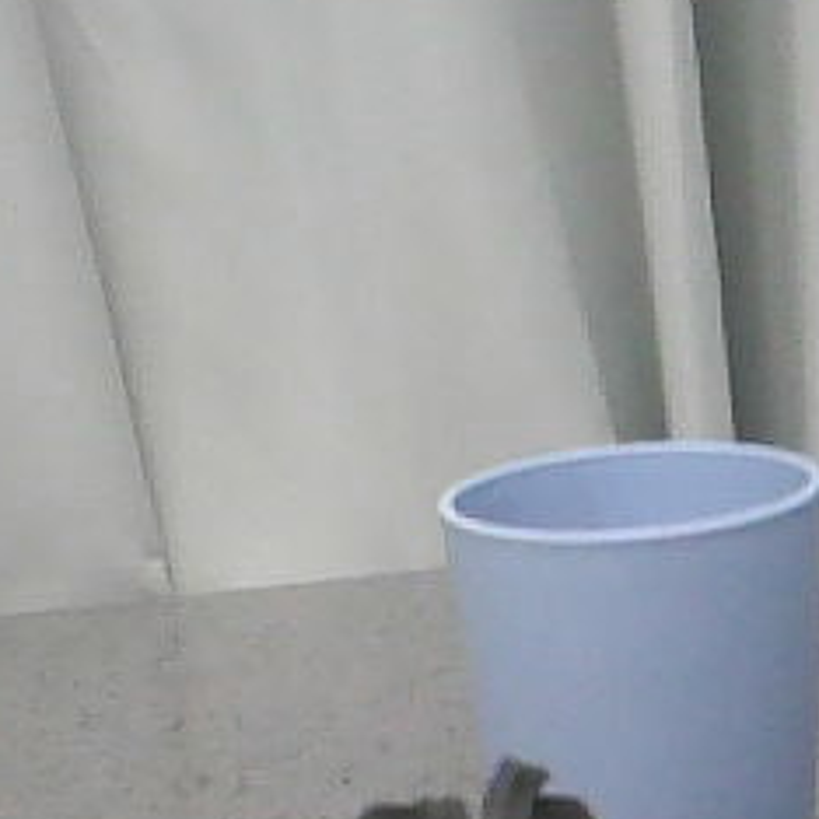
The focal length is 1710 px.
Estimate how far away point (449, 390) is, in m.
0.685
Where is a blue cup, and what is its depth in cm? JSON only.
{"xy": [642, 582], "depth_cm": 31.1}
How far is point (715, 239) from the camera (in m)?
0.708
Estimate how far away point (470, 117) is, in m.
0.656
